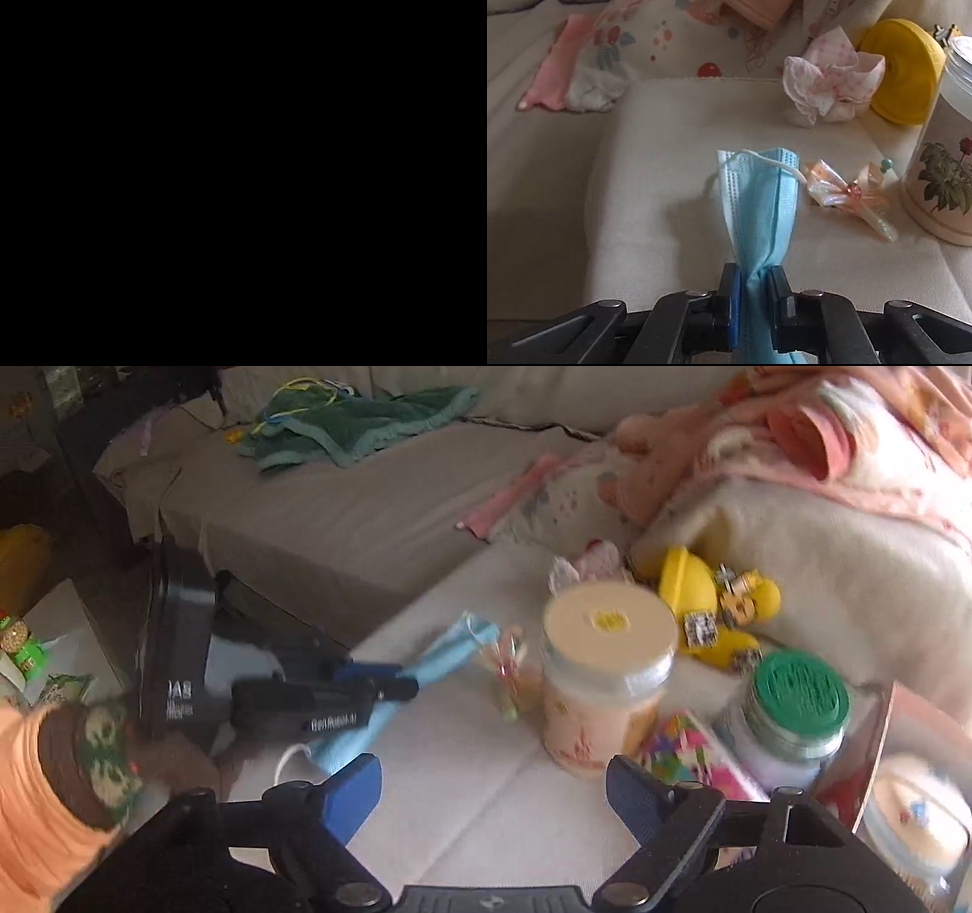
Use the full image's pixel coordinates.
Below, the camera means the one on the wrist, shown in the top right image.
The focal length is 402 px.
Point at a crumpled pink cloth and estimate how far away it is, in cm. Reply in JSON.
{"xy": [829, 83], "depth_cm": 26.9}
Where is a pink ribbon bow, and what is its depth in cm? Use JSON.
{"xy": [848, 194], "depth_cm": 22.6}
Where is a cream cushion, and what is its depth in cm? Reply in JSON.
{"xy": [664, 126], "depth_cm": 27.3}
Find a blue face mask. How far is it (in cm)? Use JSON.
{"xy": [762, 194], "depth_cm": 18.4}
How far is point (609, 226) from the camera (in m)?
0.199
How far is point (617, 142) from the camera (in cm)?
25.6
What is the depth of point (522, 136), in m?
0.367
